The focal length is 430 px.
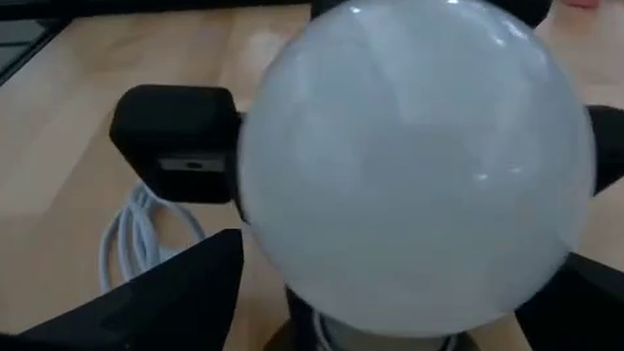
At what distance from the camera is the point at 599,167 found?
0.147 metres

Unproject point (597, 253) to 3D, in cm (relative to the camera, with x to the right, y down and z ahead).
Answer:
(14.9, 4.1, 21.8)

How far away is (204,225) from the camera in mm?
248

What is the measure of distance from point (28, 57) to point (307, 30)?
488mm

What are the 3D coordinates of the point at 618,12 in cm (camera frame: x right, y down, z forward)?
(35.2, -18.8, 47.6)

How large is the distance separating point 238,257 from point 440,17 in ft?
0.242

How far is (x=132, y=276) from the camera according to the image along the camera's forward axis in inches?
8.73

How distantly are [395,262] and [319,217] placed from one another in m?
0.012

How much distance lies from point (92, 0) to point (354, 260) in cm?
58.1

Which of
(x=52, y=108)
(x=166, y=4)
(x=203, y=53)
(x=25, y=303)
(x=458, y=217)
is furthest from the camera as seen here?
(x=166, y=4)

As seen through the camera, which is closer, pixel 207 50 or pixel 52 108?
pixel 52 108

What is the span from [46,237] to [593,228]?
1.010 ft

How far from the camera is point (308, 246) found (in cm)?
6.3

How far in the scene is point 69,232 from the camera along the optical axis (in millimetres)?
250

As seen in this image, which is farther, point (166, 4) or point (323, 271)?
point (166, 4)

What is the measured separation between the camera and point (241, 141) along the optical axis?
7.3 cm

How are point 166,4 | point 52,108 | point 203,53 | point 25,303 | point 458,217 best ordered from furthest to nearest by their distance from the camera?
1. point 166,4
2. point 203,53
3. point 52,108
4. point 25,303
5. point 458,217

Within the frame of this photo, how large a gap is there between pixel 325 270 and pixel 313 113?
0.075ft

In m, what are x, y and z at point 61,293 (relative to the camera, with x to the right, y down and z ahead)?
(-0.124, 0.059, 0.217)

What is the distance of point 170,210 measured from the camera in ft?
0.848

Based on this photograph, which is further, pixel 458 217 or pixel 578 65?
pixel 578 65

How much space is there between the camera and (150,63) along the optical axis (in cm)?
42.1

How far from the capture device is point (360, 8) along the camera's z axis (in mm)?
65
